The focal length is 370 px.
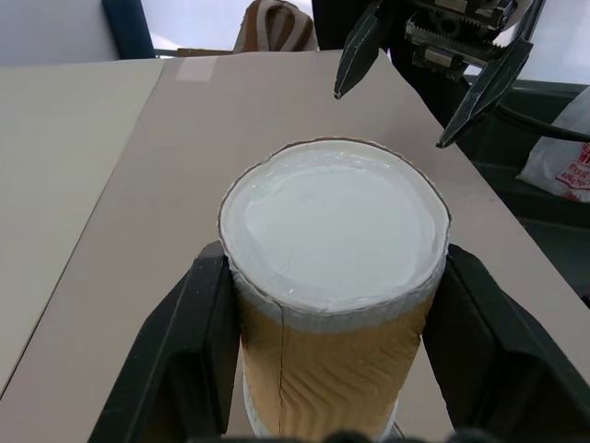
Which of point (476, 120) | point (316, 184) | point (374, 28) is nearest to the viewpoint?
point (316, 184)

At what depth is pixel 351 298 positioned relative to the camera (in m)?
0.065

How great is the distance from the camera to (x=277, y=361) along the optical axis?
76 millimetres

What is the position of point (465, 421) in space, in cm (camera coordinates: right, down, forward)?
(3.2, 3.7, 6.8)

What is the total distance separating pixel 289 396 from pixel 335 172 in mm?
53

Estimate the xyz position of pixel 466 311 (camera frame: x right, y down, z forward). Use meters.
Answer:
(0.032, 0.016, 0.067)

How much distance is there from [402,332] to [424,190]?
33 millimetres

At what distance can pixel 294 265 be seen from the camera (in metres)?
0.071

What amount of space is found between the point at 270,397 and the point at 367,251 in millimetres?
43

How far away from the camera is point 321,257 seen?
0.073 metres

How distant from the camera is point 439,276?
73 millimetres

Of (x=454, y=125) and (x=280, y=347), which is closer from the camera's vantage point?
(x=280, y=347)

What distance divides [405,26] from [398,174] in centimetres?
19.2

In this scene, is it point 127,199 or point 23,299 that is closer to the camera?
point 23,299

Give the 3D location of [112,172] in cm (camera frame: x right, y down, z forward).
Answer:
(-19.3, -5.4, 38.3)

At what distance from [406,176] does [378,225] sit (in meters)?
0.017

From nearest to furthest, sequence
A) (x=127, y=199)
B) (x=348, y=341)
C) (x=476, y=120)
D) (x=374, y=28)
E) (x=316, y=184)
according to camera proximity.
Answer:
1. (x=348, y=341)
2. (x=316, y=184)
3. (x=476, y=120)
4. (x=374, y=28)
5. (x=127, y=199)

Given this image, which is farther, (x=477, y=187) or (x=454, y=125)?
(x=477, y=187)

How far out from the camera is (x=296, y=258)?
0.073 metres

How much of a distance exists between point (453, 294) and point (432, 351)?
0.017 m

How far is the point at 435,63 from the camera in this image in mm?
235

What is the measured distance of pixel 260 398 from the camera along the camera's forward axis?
0.298 ft

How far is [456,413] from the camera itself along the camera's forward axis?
0.070 m
